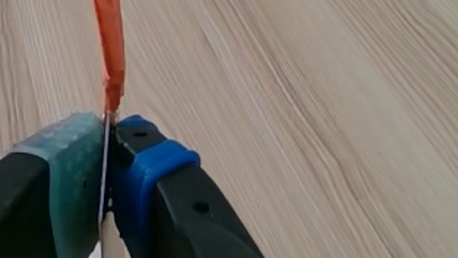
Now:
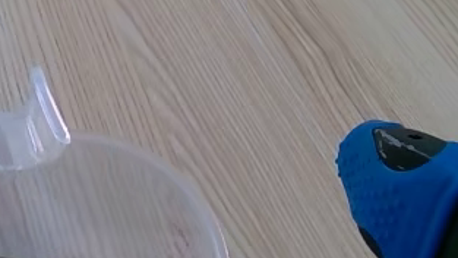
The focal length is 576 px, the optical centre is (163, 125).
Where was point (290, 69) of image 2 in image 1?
[308, 179]
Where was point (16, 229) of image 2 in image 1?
out of view
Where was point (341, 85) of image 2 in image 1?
[353, 193]
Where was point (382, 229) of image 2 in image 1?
on the gripper
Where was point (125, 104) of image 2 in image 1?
hidden
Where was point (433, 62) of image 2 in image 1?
[437, 168]
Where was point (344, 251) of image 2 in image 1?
out of view
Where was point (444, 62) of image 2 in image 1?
[447, 167]
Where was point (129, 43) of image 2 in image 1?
hidden
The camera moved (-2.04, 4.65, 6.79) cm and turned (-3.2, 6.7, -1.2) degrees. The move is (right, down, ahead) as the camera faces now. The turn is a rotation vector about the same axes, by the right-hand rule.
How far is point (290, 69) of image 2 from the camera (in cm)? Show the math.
In image 1: (308, 179)
Lens distortion: small
Corrected for the turn = (308, 179) rotated by (3.2, -6.7, 1.2) degrees = (237, 148)
Shift in y = 148 - 69 = 79 px
Pixels from centre = 148 - 125 = 23 px
Depth = (focal length * move down - pixels from centre * move ahead) / shift = (576 * 4.65 - 23 * 6.79) / 79 = (2678.4 - 156.17) / 79 = 2522.23 / 79 = 31.9 cm
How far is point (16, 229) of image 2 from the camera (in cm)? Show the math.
In image 1: out of view, so can't triangulate
Depth ≈ 25.7 cm
